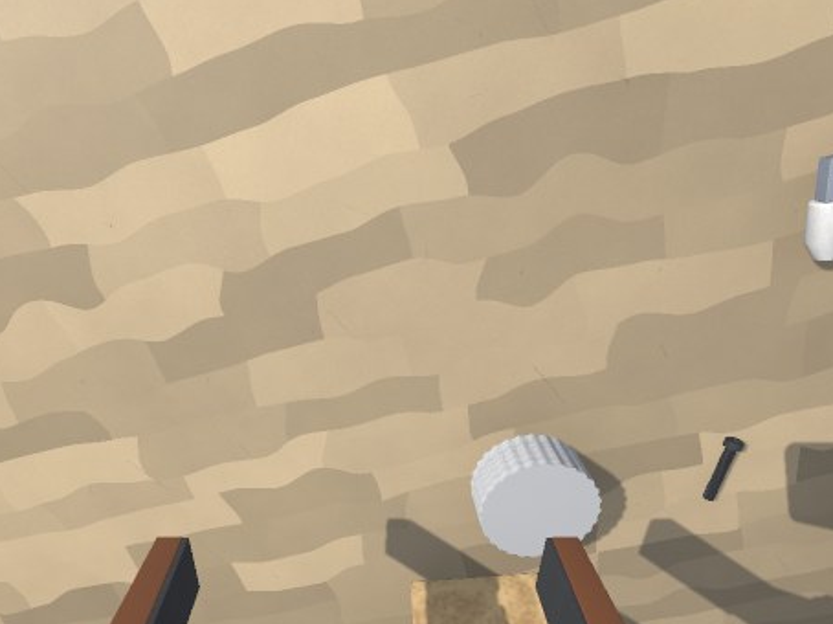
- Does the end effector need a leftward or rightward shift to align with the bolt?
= right
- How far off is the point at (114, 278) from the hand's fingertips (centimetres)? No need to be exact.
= 11
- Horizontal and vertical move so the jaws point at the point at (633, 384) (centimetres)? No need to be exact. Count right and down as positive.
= +9, -2
